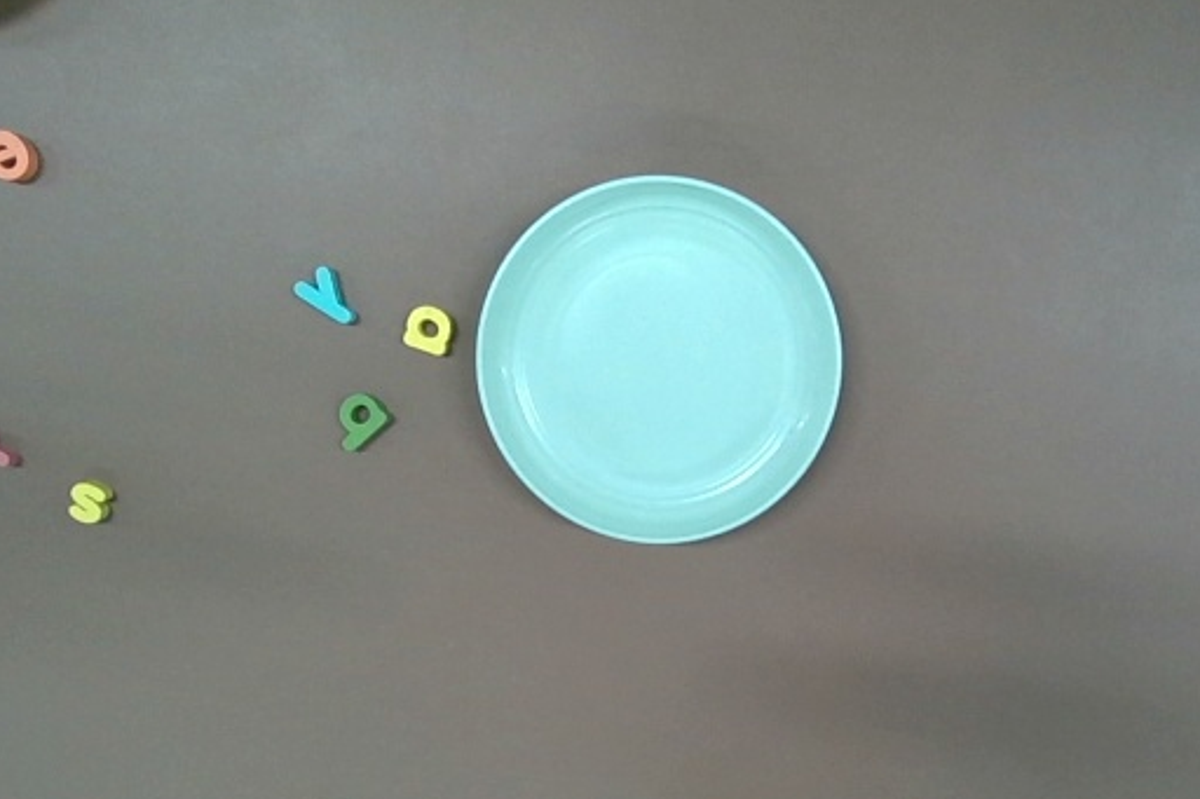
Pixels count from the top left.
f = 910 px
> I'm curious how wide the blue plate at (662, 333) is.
approx. 19.7 centimeters
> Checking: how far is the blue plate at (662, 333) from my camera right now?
approx. 50.9 centimeters
